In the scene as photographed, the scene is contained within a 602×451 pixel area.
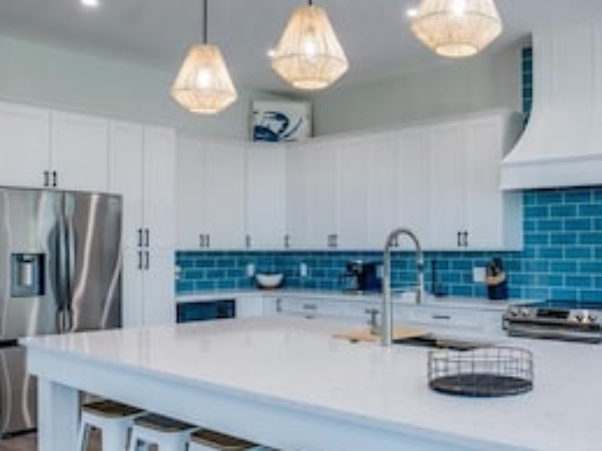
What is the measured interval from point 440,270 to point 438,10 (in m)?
3.83

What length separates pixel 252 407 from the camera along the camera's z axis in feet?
7.03

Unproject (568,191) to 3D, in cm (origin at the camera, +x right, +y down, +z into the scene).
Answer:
(196, -26, 484)

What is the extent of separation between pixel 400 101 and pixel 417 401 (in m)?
4.76

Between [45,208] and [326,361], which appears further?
[45,208]

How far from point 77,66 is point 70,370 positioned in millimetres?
3521

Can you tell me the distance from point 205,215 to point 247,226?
417 millimetres

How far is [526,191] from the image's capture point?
202 inches

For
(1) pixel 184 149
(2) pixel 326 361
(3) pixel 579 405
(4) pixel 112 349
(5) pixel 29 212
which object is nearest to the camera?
(3) pixel 579 405

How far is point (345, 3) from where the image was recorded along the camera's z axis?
14.9ft

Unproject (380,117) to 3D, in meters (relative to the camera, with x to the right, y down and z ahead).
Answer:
(0.75, -0.98, 6.40)

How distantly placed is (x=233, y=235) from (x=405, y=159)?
1.86 meters

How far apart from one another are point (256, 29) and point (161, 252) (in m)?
1.99

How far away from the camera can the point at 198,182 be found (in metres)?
6.51

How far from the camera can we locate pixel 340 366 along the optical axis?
7.72 feet

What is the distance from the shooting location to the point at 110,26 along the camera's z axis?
5.30 metres

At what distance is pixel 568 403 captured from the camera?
1656mm

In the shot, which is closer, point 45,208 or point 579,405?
point 579,405

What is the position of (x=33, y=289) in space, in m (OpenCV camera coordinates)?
(-1.79, 0.47, 5.37)

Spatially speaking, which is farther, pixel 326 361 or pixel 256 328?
pixel 256 328

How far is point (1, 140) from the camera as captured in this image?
5333 mm

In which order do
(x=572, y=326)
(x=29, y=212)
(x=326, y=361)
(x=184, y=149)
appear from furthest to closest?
(x=184, y=149), (x=29, y=212), (x=572, y=326), (x=326, y=361)

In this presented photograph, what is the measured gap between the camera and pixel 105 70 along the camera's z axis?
6198 mm
